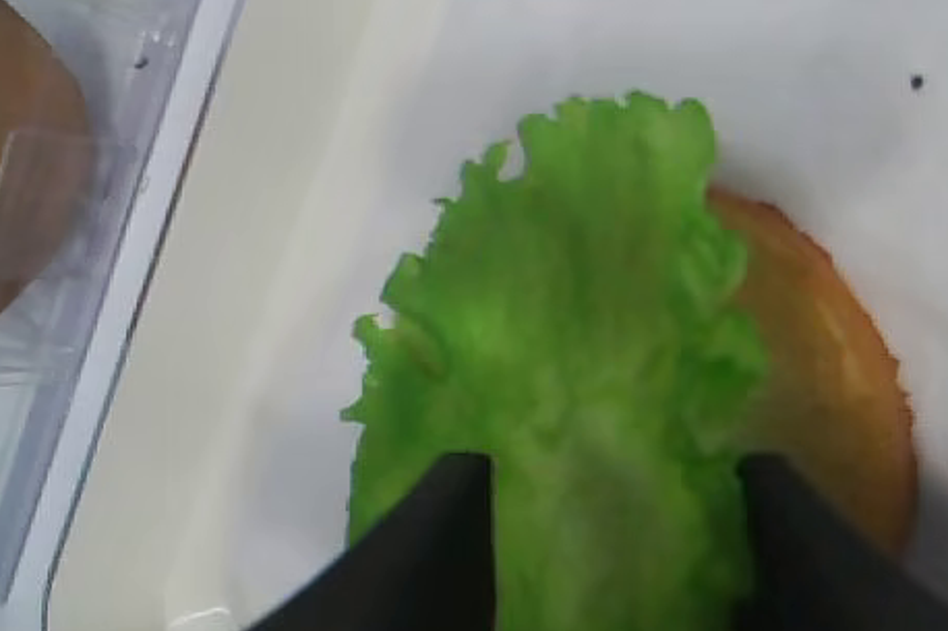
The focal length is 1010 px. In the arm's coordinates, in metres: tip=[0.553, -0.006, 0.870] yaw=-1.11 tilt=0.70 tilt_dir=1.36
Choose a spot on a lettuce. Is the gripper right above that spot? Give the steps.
Lettuce: at (566, 340)
Spot straight below the gripper: (617, 504)
Gap right in the image ~ -0.009 m
Gap up in the image ~ 0.019 m
Image right, in the arm's axes = (cos(yaw), sin(yaw)) = (cos(-1.11), sin(-1.11)) = (0.445, -0.896)
Image up, in the arm's axes = (-sin(yaw), cos(yaw)) = (0.896, 0.445)
Move = gap right * image right + gap up * image up = -0.009 * (0.445, -0.896) + 0.019 * (0.896, 0.445) = (0.013, 0.017) m
Target = tip + move = (0.553, -0.006) + (0.013, 0.017) = (0.566, 0.011) m
Length of the move = sqrt(0.013**2 + 0.017**2) = 0.021 m
Lined up (within 0.02 m)? 0.021 >= 0.02, so no
